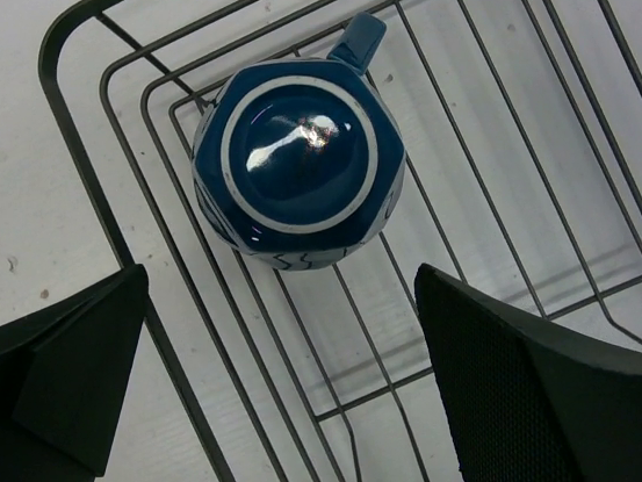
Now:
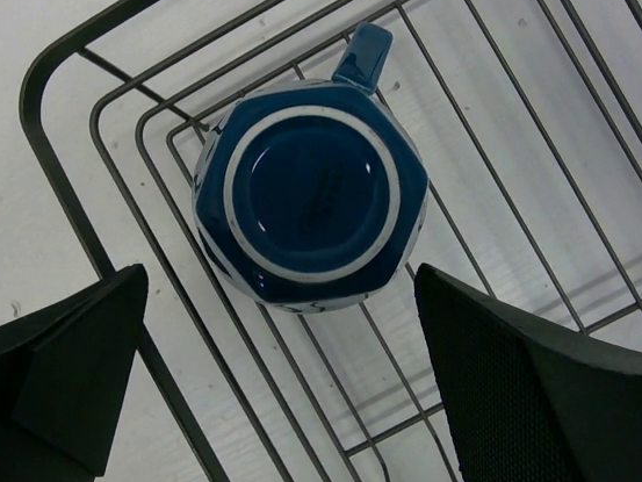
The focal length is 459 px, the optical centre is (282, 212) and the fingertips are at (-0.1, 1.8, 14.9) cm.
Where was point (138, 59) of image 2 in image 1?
[149, 30]
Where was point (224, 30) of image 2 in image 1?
[231, 9]
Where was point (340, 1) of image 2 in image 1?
out of view
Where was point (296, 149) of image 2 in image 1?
[288, 114]
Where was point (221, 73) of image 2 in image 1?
[225, 51]
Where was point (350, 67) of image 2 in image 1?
[343, 50]
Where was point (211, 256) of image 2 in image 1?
[209, 209]
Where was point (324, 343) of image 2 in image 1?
[304, 316]
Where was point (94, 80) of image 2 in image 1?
[104, 49]
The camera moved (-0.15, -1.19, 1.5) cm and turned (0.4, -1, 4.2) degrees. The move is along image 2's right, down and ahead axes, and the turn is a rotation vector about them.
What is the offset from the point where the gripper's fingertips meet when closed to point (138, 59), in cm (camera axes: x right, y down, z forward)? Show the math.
In image 1: (149, 30)
Lens distortion: small, but the shift is too small to rely on once the turn is undone
Estimated depth ~ 26.4 cm
Right of the camera = (x - centre x) * depth / focal length = (138 - 282) * 26.4 / 459 = -8.3 cm
Down from the camera = (y - centre y) * depth / focal length = (59 - 212) * 26.4 / 459 = -8.8 cm
Offset = (right, down, depth) - fingertips = (-8.3, -8.8, 26.4) - (-0.1, 1.8, 14.9) = (-8.2, -10.6, 11.5) cm
Is that point where the fingertips would close? no
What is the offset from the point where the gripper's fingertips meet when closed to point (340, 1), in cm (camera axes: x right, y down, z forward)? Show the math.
In image 1: out of view, so can't triangulate
Estimated depth ~ 20.9 cm
Right of the camera = (x - centre x) * depth / focal length = (340 - 282) * 20.9 / 459 = 2.6 cm
Down from the camera = (y - centre y) * depth / focal length = (1 - 212) * 20.9 / 459 = -9.6 cm
Offset = (right, down, depth) - fingertips = (2.6, -9.6, 20.9) - (-0.1, 1.8, 14.9) = (2.7, -11.4, 6.0) cm
Is that point where the fingertips would close? no
